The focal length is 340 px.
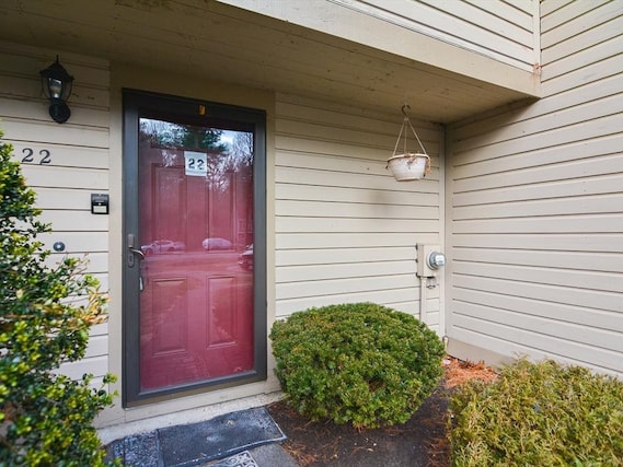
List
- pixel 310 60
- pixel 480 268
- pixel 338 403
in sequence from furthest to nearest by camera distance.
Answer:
pixel 480 268 → pixel 310 60 → pixel 338 403

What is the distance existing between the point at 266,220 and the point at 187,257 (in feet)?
2.15

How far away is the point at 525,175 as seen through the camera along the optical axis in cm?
289

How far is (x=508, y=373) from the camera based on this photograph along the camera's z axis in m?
1.78

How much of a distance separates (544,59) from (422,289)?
227 cm

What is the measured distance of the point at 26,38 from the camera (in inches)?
78.7

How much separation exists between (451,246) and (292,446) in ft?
8.14

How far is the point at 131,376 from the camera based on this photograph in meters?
2.29

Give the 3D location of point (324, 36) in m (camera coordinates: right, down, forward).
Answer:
(0.08, -1.17, 2.00)

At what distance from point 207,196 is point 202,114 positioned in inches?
23.8

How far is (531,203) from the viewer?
284cm

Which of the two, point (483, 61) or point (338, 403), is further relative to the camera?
point (483, 61)

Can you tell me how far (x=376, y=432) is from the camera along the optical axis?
7.05ft

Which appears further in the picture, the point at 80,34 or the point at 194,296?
the point at 194,296

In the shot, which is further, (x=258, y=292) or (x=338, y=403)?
(x=258, y=292)

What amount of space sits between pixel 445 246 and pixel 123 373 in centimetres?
311

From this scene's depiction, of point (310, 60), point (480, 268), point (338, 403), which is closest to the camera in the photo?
point (338, 403)

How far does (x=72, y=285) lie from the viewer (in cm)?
138

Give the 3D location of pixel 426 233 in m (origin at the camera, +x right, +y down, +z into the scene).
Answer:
(1.20, 0.00, 3.51)

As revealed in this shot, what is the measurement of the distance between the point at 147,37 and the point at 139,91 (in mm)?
410

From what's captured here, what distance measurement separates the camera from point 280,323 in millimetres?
2484

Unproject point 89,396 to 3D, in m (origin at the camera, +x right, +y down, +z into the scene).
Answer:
(-0.86, 0.63, 1.32)

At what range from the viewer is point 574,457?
125 cm
